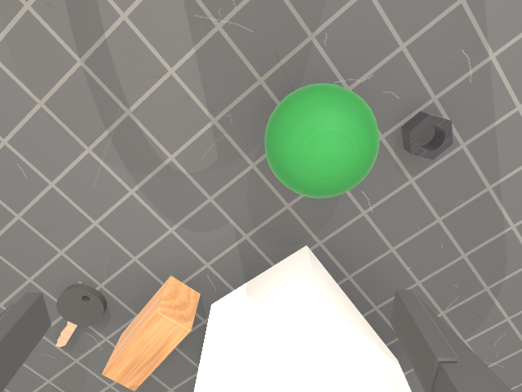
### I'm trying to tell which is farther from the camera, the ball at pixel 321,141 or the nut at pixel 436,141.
nut

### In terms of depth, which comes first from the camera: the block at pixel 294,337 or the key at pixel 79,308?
block

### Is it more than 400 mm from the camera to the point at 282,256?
No

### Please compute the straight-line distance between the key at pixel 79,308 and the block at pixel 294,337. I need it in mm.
114

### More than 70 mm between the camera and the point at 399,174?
Yes

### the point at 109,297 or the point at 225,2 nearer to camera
point at 225,2

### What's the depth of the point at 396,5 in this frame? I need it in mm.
125

